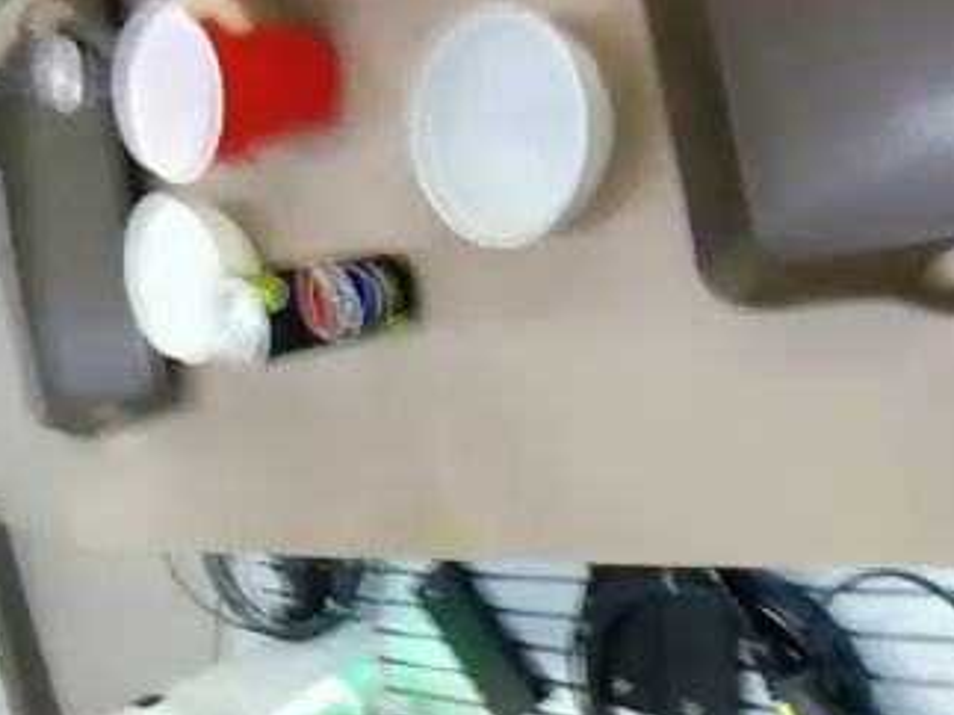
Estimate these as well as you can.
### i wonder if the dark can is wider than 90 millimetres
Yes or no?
No

